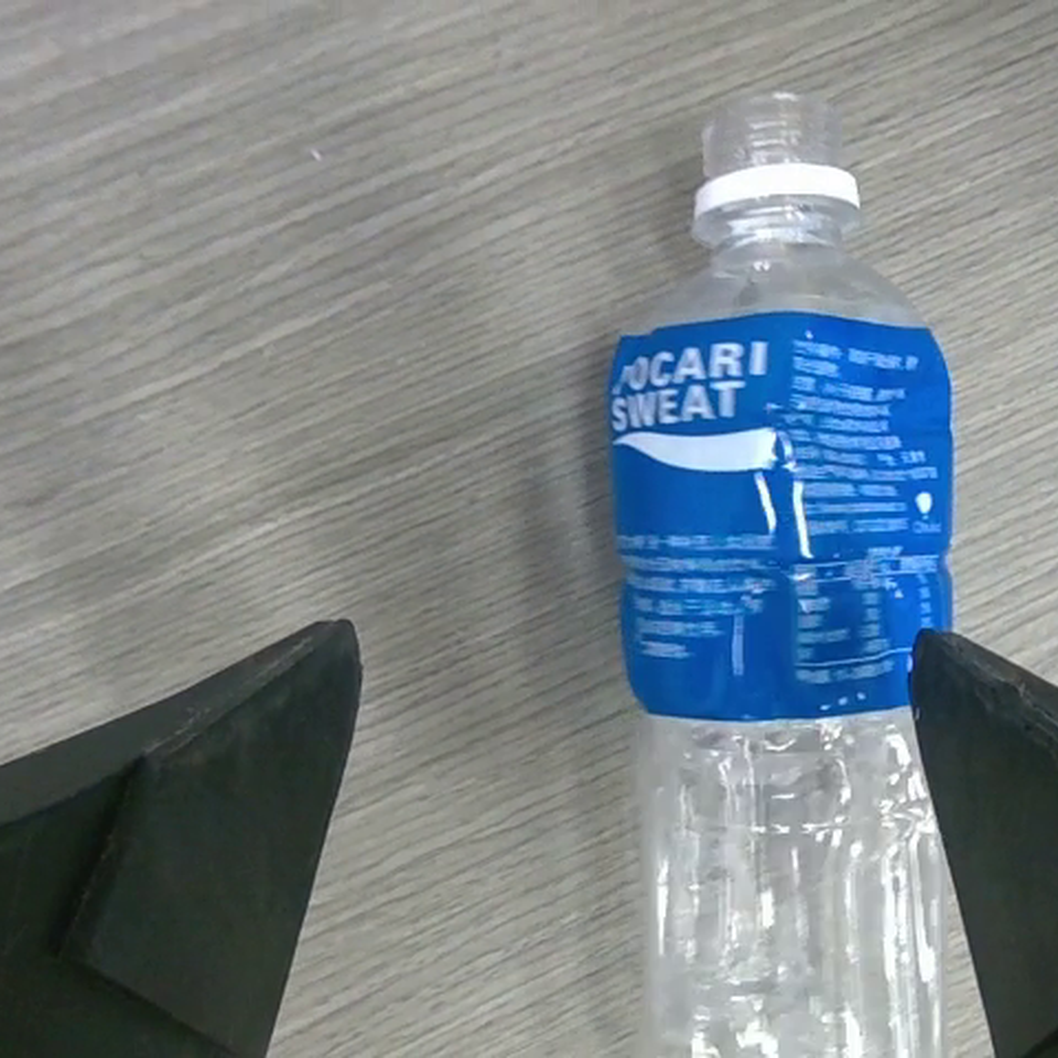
breadth of the blue label ... 59 millimeters
the blue label vs the white cap nearer ... the blue label
estimated 3D distance, the white cap seen at (x=774, y=133) to the blue label seen at (x=781, y=413) ... 87 millimeters
